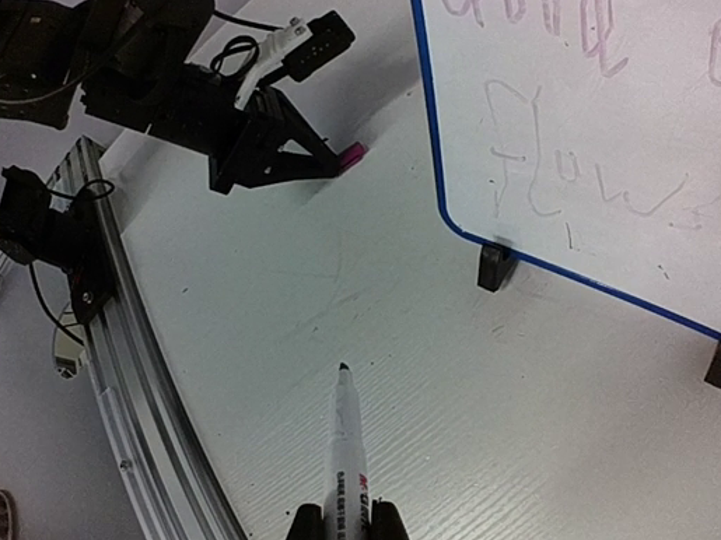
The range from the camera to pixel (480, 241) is 12 inches.
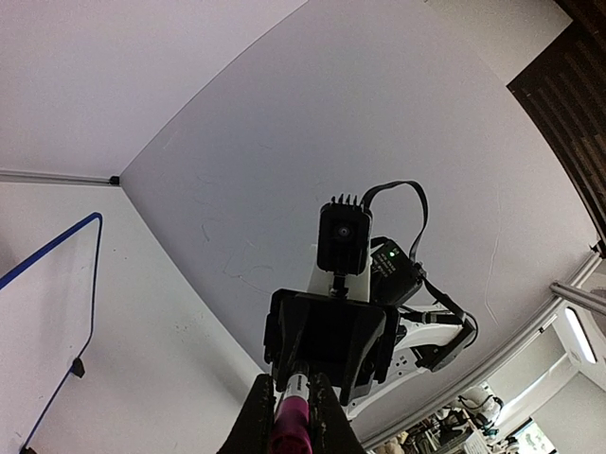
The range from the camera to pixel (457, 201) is 28 inches.
